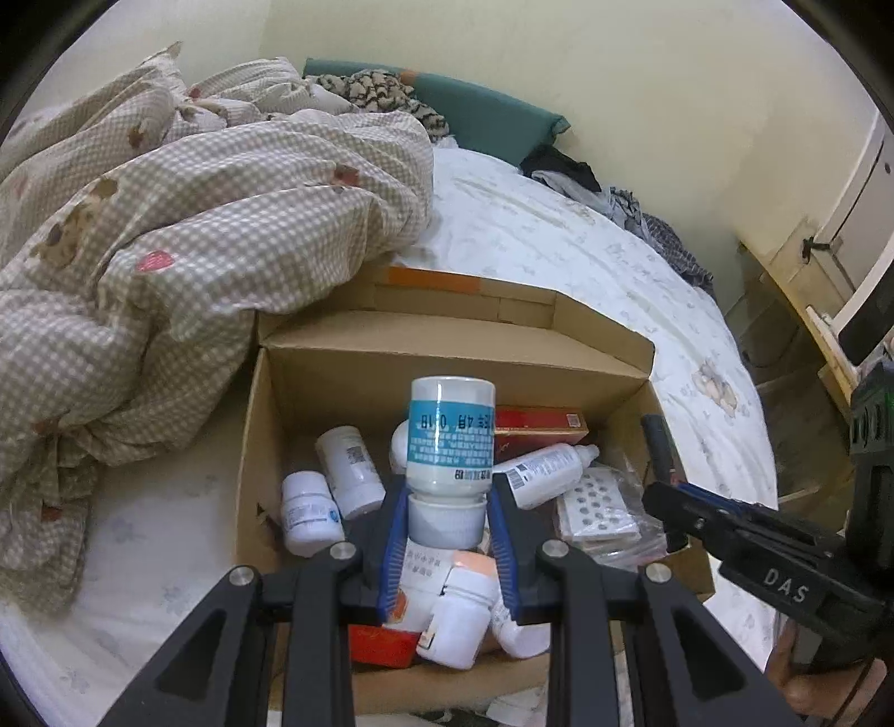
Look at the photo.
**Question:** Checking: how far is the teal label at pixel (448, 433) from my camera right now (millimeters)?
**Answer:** 109 millimeters.

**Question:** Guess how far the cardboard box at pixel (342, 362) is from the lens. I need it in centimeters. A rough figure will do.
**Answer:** 19 centimeters.

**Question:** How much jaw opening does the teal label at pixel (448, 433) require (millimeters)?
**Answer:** 28 millimeters.

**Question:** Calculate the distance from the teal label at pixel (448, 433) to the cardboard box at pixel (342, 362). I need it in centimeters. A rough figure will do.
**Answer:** 11 centimeters.

